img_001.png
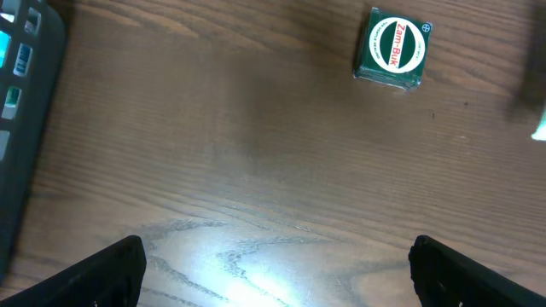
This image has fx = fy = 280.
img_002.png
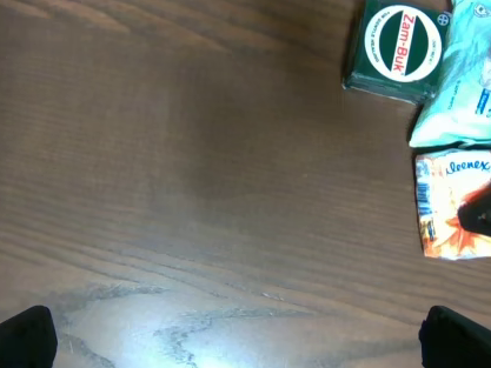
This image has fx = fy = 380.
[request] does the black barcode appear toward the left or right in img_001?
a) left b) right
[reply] a)
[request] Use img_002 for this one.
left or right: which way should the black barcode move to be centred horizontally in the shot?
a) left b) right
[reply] a)
